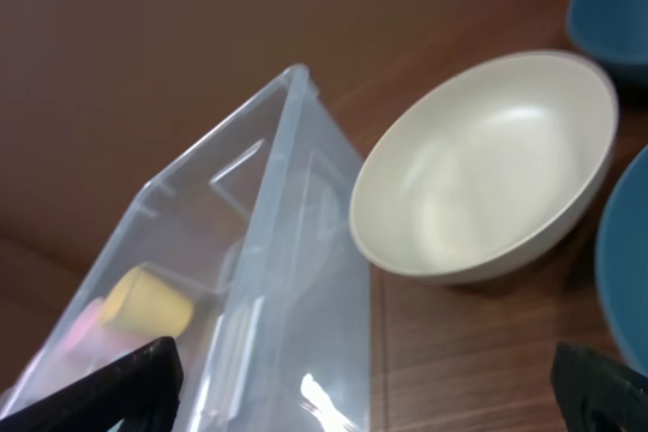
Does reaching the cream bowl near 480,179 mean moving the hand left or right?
Right.

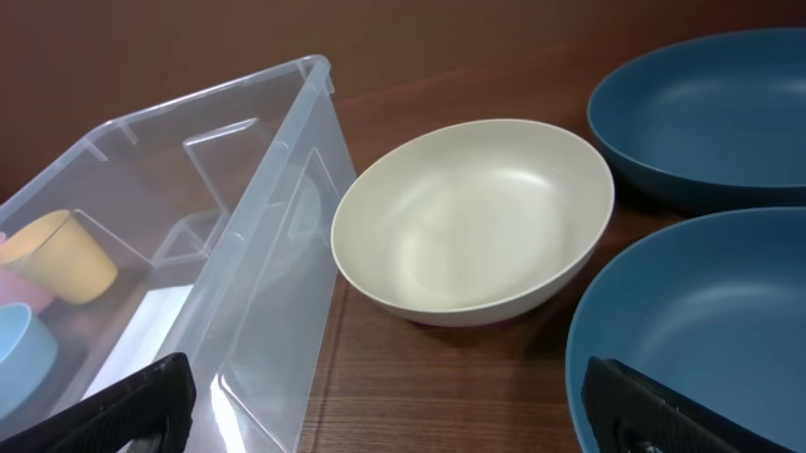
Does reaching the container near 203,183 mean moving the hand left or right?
Left.

